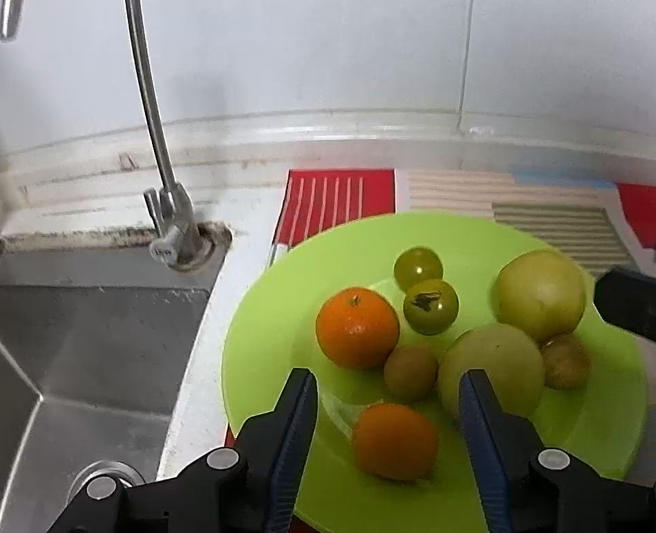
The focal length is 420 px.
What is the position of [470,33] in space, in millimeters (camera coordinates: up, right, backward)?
(182, 104, -277)

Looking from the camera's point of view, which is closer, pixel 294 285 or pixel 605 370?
pixel 605 370

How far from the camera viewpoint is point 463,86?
0.31m

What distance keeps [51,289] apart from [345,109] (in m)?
0.29

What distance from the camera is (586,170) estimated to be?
321 mm

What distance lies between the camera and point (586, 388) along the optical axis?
17.5 cm

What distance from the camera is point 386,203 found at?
31.3cm

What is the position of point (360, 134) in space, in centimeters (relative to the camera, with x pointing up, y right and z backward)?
(10.8, 2.5, -33.4)

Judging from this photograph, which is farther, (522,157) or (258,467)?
(522,157)

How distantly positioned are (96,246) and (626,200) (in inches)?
18.54

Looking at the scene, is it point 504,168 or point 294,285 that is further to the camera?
point 504,168

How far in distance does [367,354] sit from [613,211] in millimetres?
262

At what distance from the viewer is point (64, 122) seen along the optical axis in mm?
347

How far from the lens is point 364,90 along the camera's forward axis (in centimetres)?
31.9

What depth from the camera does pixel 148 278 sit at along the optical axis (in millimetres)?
308

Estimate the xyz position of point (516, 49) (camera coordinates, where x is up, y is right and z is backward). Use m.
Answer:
(0.174, 0.144, -0.279)

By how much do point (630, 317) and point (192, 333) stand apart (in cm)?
24.6

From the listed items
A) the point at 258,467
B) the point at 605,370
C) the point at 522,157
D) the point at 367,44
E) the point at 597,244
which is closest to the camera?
the point at 258,467

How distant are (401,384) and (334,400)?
34 mm

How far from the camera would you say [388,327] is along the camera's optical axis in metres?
0.19

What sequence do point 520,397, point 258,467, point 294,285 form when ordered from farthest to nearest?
point 294,285, point 520,397, point 258,467

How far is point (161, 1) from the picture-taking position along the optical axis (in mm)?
273

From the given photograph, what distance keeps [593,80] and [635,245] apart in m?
0.15
